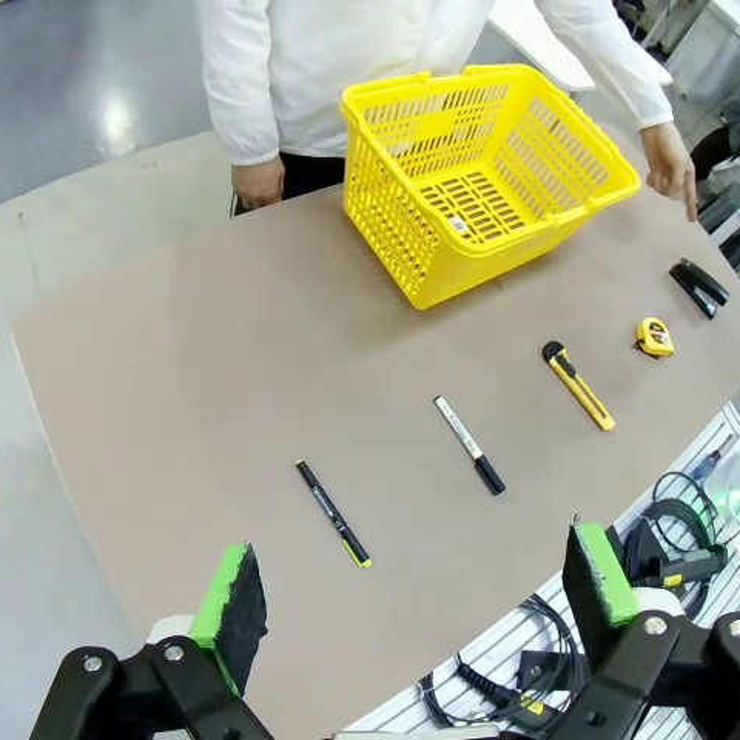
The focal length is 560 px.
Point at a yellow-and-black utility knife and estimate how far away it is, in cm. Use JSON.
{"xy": [577, 384], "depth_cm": 72.3}
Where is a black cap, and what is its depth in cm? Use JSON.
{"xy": [491, 475], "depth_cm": 64.0}
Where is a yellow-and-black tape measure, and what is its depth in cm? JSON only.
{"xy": [654, 338], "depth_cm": 79.0}
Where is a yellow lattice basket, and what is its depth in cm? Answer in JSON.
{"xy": [489, 171], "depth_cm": 84.7}
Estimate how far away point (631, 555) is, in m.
0.796
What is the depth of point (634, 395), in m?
0.758
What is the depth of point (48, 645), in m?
1.126
